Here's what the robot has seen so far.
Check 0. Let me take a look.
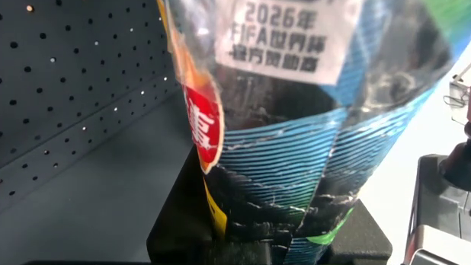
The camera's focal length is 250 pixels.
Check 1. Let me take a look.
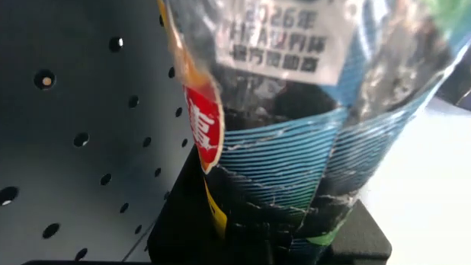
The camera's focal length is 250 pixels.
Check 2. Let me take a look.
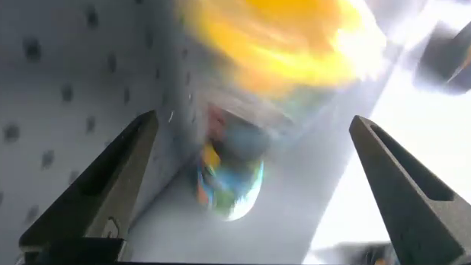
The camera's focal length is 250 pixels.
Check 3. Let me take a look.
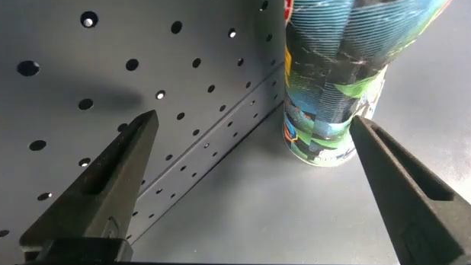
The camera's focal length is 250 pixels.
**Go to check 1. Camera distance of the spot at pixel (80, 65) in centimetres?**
8.2

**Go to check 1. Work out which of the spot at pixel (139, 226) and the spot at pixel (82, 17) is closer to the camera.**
spot at pixel (82, 17)

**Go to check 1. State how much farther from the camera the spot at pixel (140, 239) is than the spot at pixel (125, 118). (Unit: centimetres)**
5.0

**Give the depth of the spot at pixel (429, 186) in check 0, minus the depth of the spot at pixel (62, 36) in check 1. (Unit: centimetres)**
29.8

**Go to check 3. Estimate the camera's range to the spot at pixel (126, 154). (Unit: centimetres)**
9.4

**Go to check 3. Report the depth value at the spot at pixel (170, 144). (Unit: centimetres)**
16.7

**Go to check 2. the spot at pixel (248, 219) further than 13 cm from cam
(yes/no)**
Yes

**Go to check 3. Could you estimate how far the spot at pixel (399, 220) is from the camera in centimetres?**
8.8

